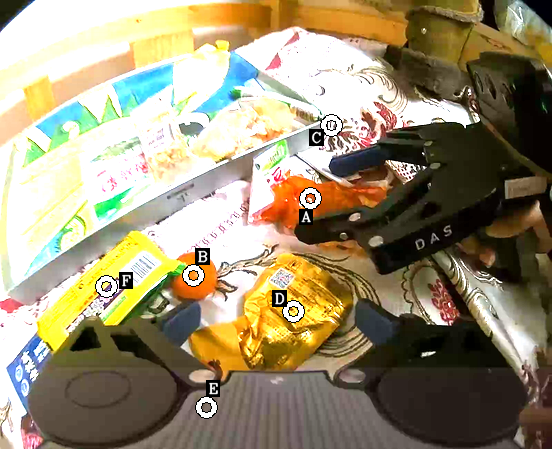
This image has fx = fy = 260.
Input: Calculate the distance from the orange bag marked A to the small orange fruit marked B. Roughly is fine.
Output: approximately 11cm
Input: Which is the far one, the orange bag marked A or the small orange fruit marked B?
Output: the orange bag
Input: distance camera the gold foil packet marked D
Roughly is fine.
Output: approximately 15cm
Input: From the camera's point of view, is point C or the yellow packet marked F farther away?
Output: point C
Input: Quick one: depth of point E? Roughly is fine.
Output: approximately 4cm
